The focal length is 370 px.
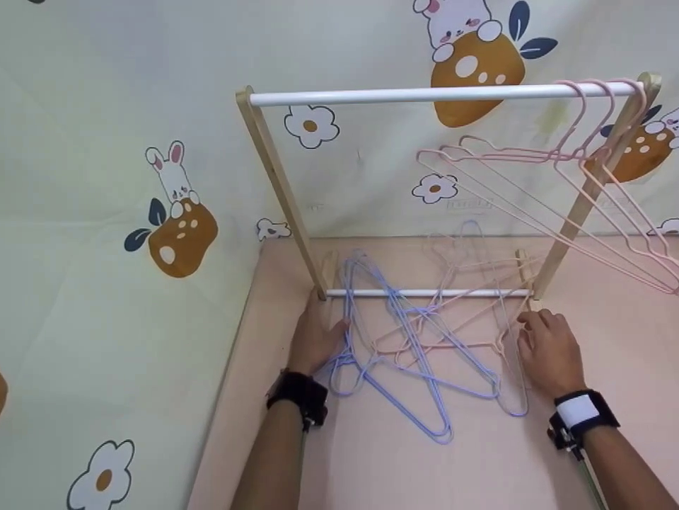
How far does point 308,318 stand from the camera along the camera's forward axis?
0.71m

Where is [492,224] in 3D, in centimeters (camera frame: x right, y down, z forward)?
(33.7, -6.6, 77.7)

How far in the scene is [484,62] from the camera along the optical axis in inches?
17.87

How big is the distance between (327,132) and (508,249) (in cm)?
46.7

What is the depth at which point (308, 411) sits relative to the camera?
0.58m

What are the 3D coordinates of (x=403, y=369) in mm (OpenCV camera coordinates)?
(117, 207, 660)

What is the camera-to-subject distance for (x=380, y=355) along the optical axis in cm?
68.2

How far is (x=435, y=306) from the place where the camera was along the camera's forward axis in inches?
27.72

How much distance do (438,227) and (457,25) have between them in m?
0.42

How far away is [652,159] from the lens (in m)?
0.55

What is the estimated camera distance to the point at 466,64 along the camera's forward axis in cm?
47.0

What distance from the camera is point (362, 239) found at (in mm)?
839

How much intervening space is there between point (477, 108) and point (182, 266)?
1.635 feet

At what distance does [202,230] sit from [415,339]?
412 millimetres

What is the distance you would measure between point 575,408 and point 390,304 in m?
0.36

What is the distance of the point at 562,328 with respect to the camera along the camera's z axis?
548mm

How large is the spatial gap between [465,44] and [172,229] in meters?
0.47

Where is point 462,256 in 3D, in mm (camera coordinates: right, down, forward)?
(270, 3, 781)
